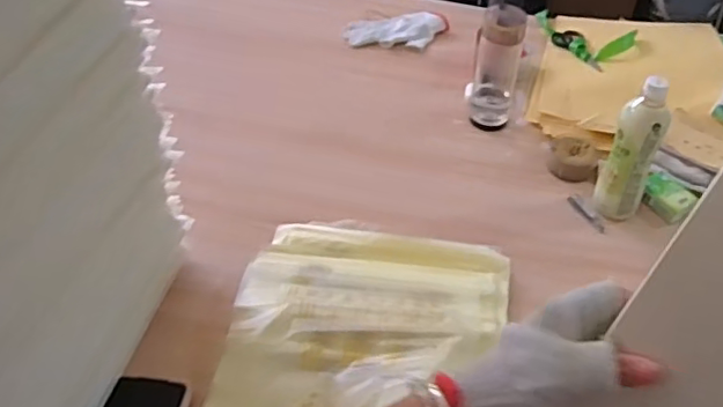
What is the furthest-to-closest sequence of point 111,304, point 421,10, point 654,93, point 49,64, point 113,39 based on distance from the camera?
1. point 421,10
2. point 654,93
3. point 111,304
4. point 113,39
5. point 49,64

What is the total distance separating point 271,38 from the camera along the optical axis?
1.24m

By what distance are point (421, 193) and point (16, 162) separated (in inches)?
26.03

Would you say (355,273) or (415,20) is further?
(415,20)

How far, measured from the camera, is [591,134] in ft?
3.38

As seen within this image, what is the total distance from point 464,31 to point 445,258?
1.842 ft

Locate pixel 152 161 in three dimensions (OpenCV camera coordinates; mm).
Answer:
(-211, -43, 712)

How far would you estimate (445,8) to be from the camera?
1308mm

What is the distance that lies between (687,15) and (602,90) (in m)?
0.49

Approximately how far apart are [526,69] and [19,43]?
35.13 inches

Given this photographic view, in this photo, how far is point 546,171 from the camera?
1005mm

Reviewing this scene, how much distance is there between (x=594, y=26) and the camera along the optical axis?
4.191 feet

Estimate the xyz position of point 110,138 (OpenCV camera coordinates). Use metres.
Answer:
(-0.221, -0.058, 0.623)

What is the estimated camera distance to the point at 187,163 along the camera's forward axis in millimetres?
1050

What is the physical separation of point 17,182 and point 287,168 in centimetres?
60.9

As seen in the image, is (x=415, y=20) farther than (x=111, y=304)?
Yes

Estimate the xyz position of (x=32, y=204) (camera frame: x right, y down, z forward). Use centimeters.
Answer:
(-24.1, 0.0, 52.6)

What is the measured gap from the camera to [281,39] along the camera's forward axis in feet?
4.08

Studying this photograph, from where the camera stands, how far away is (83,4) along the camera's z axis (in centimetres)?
54.3

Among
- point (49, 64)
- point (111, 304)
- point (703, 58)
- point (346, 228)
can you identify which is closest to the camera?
point (49, 64)

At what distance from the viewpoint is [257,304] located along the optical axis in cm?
77.4

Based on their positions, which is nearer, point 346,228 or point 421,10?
point 346,228

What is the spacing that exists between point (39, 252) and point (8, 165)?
9.4 cm
